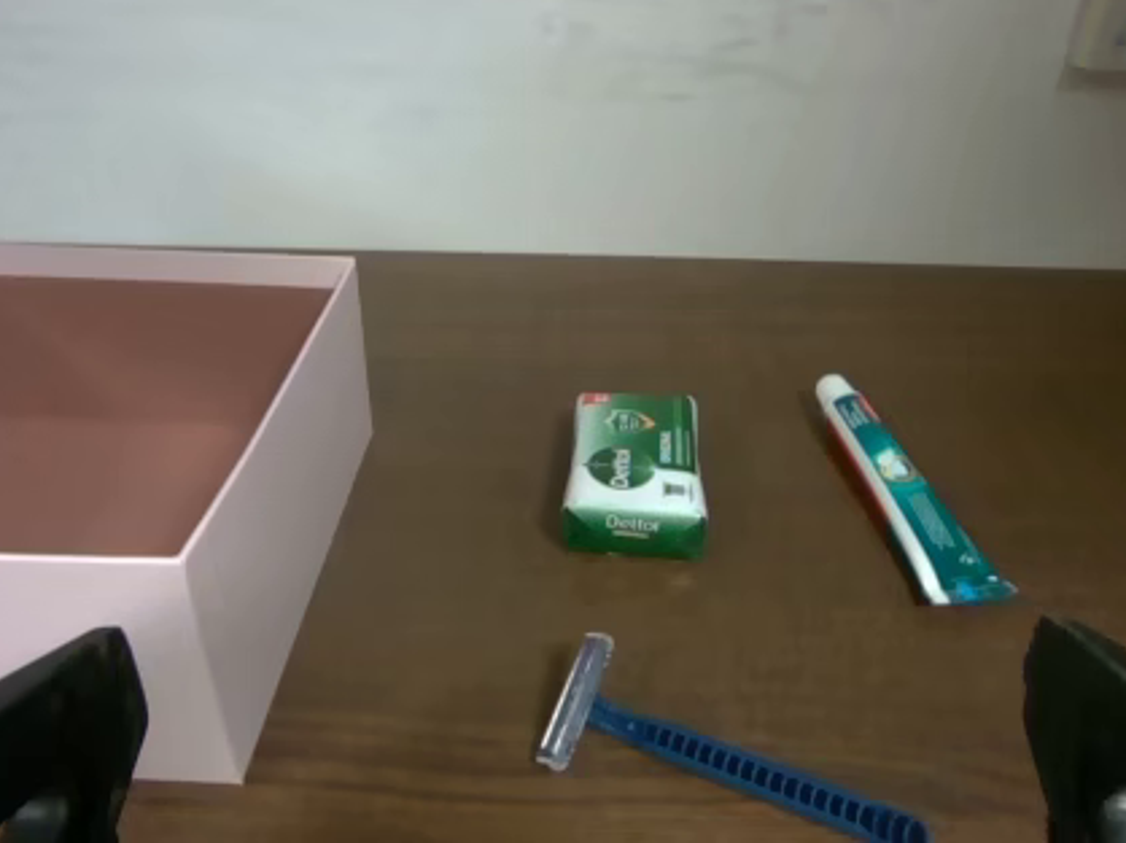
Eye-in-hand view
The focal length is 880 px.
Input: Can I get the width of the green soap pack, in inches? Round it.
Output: Approx. 2 in
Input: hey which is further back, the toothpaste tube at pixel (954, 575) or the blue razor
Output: The toothpaste tube
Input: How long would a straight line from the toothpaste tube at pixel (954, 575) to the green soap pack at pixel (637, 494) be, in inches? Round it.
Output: Approx. 5 in
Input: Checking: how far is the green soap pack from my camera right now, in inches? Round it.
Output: Approx. 14 in
